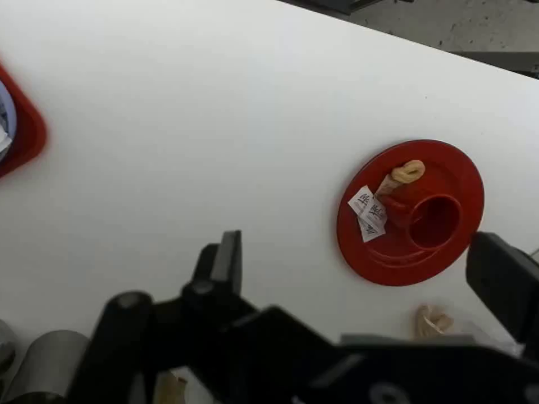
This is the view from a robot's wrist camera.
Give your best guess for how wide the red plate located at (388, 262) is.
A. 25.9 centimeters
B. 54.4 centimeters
A
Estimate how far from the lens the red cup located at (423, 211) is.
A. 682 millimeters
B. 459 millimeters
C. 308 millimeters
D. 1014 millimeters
A
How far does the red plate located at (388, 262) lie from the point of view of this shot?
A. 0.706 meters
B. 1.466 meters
A
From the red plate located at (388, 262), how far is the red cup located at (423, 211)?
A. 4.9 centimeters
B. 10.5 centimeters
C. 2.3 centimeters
B
